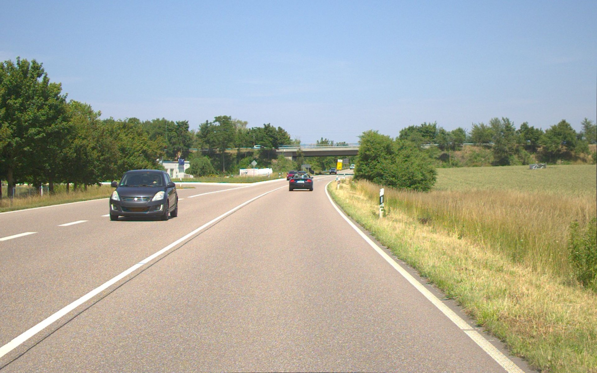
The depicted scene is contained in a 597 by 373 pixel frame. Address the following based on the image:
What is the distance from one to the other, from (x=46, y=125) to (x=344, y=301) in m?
50.0

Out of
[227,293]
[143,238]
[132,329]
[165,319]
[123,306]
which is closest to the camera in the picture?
[132,329]

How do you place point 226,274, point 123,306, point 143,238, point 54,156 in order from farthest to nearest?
point 54,156 > point 143,238 > point 226,274 > point 123,306

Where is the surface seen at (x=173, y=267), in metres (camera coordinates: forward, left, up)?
(16.21, 1.87, -1.28)

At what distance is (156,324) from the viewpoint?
10.4 meters

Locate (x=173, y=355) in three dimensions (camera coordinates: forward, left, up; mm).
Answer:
(8675, 1000, -1397)

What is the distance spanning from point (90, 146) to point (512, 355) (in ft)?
198

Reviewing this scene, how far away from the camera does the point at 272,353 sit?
29.0 ft

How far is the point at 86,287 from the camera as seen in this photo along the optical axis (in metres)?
13.5

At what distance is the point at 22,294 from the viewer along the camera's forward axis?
12.7 metres

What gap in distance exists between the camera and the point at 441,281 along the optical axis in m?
14.1

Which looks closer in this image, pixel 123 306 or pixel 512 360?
pixel 512 360

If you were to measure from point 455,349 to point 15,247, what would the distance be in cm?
1285

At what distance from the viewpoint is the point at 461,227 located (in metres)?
27.0

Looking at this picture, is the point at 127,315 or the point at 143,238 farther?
the point at 143,238

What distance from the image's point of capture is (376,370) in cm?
811

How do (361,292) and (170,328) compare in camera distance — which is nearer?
(170,328)

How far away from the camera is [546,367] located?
7.97 m

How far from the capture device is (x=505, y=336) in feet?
31.2

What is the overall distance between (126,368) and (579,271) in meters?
9.48

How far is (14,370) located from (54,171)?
61.4 meters

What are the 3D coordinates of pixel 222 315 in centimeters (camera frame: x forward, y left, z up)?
(1102, 77, -136)

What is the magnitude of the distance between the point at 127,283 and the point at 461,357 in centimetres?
639
